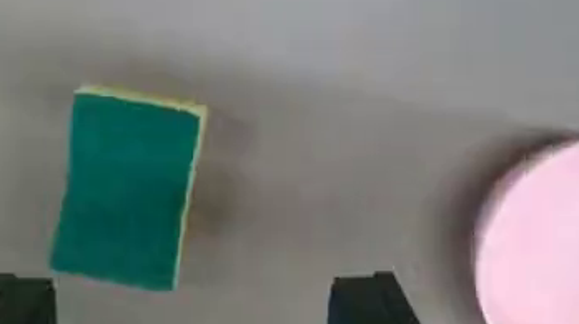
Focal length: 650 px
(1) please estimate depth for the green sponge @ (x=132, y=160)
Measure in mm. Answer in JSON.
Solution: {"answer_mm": 342}
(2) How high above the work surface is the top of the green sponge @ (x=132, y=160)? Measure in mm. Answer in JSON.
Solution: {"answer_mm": 26}
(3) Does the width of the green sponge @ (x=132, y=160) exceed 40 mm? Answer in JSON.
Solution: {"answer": true}
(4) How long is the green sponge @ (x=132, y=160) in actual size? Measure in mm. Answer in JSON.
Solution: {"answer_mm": 102}
